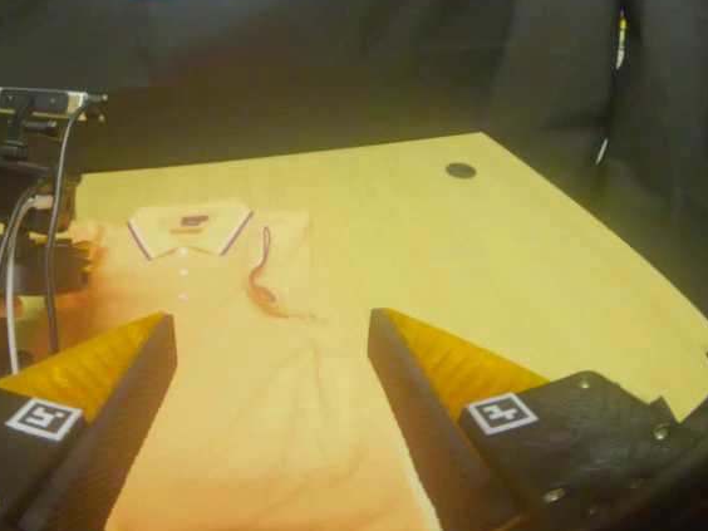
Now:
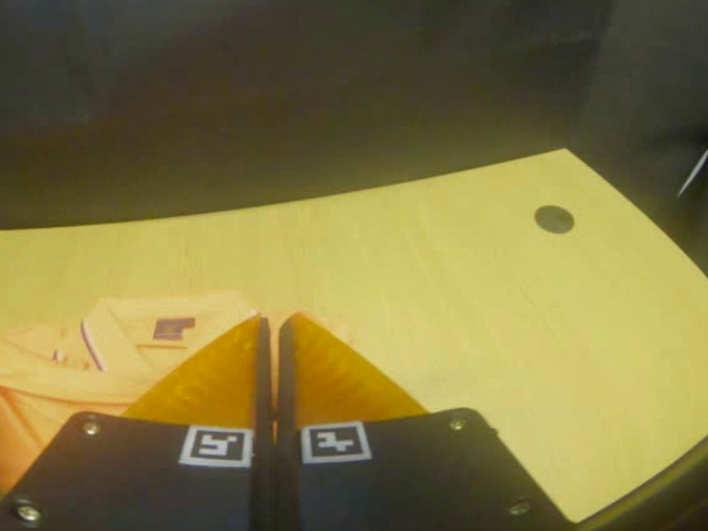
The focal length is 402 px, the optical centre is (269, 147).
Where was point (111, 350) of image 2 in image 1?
[151, 231]
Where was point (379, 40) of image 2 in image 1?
[334, 45]
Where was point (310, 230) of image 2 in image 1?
[287, 170]
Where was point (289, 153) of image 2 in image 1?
[274, 118]
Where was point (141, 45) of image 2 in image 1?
[187, 40]
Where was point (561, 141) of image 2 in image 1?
[476, 125]
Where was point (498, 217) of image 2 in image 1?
[419, 166]
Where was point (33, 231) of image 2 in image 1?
[81, 173]
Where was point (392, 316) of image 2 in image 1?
[339, 213]
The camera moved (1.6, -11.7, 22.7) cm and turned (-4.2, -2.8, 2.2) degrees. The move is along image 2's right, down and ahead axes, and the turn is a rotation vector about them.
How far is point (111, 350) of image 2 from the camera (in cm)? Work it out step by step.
Match in image 1: (151, 231)
Lens distortion: too large to triangulate
Depth ~ 30.5 cm
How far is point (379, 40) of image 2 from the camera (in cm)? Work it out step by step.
Match in image 1: (334, 45)
Lens distortion: too large to triangulate
Depth ~ 38.1 cm
